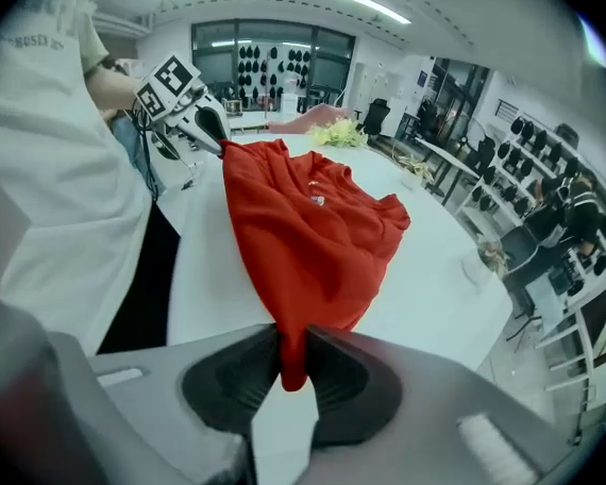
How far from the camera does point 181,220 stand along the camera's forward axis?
1.286 metres

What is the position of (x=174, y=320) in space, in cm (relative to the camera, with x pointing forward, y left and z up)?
(14.0, 14.5, -8.9)

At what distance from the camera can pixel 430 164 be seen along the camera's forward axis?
9.876 feet

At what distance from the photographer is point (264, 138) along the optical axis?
51.2 centimetres

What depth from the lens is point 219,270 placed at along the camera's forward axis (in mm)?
182

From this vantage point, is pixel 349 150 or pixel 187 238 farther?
pixel 349 150

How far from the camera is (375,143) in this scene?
11.381 ft

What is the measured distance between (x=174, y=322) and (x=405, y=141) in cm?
568.3

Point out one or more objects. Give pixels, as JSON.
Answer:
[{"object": "fabric", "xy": [293, 239]}]

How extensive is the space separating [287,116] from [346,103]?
1573mm

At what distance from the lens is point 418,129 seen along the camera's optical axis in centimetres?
384.1

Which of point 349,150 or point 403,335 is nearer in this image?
point 403,335

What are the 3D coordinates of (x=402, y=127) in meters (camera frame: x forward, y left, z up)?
(3.732, -2.924, 3.348)

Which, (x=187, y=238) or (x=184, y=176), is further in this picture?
(x=184, y=176)

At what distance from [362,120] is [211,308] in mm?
4470

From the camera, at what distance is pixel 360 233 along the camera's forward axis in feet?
0.735

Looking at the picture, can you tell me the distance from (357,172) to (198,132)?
375 mm

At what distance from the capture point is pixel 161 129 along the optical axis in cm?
19.3
